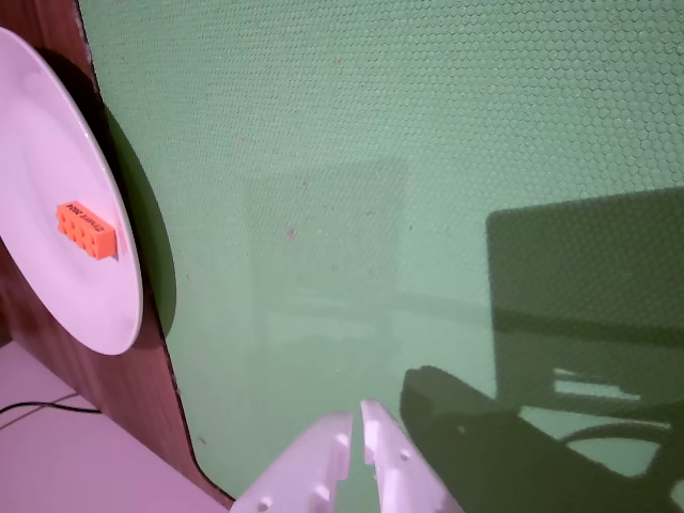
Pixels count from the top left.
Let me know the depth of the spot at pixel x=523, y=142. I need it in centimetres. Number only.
8.4

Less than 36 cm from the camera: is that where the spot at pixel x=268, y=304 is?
Yep

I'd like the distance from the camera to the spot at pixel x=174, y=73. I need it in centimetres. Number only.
14.2

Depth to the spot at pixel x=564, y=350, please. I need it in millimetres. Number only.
95

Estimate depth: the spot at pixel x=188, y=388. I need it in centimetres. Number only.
24.0

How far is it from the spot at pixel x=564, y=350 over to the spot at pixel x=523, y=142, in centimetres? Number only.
5.3

